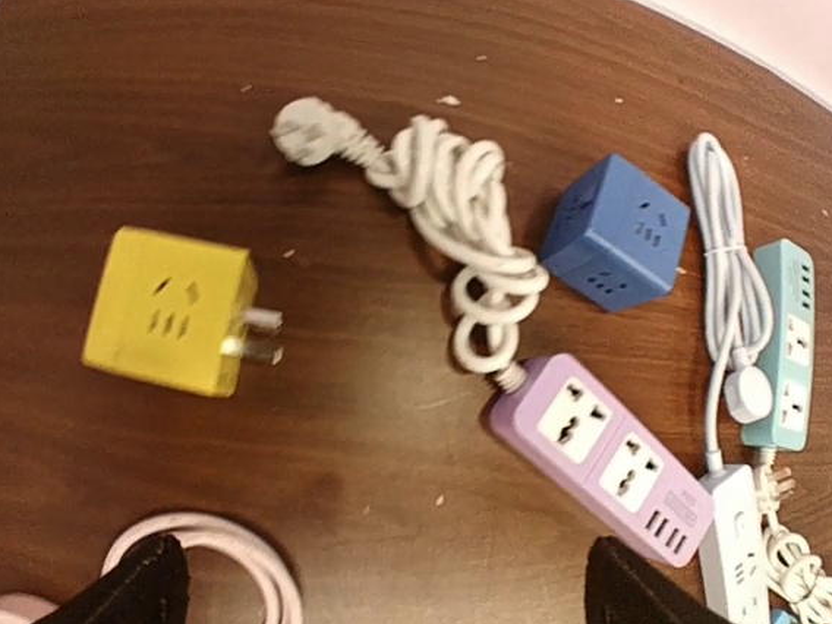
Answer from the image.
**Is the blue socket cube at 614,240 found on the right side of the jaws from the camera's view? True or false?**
true

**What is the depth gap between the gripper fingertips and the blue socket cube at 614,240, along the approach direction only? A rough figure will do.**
16 cm

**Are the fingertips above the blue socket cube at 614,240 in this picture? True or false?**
false

